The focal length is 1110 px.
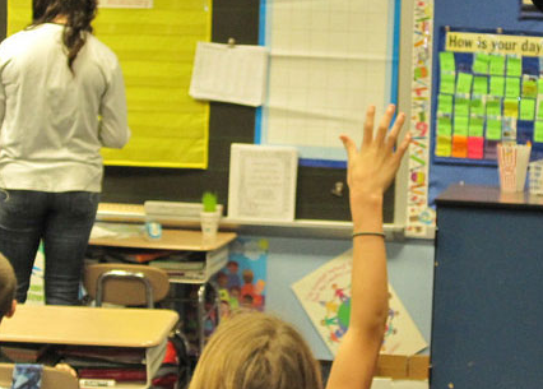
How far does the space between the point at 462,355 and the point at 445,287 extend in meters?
0.26

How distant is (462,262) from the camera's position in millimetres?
4187

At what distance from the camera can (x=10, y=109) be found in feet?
13.4

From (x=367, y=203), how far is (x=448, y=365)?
2.80m

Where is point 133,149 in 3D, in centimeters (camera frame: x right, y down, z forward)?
(-62, -20, 497)

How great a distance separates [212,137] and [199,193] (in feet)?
0.85

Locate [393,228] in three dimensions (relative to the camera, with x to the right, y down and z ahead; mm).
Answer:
(526, 149, 4774)

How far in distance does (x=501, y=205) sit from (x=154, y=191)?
164cm

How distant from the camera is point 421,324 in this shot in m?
4.82

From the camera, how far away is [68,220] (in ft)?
13.3

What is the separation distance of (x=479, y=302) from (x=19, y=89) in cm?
189

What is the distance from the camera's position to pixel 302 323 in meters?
4.95

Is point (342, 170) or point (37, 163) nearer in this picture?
point (37, 163)

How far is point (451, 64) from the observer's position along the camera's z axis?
185 inches

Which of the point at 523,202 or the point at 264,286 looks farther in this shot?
the point at 264,286

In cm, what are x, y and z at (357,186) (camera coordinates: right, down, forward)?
(12, -1, 155)

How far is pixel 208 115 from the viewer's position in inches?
194

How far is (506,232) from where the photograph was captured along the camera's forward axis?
164 inches

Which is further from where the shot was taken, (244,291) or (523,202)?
(244,291)

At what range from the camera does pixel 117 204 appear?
197 inches

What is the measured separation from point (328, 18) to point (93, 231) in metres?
1.37
